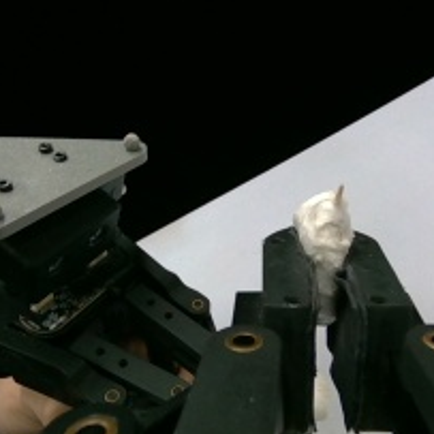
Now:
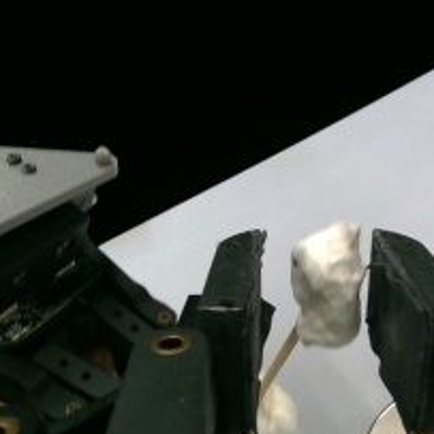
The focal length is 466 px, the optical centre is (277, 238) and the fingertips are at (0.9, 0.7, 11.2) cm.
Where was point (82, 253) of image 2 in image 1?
[113, 243]
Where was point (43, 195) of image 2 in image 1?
[76, 181]
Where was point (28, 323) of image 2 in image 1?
[65, 313]
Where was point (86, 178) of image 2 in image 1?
[117, 164]
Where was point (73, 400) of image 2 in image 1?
[112, 387]
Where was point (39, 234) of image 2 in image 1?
[72, 221]
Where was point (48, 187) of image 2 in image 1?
[80, 173]
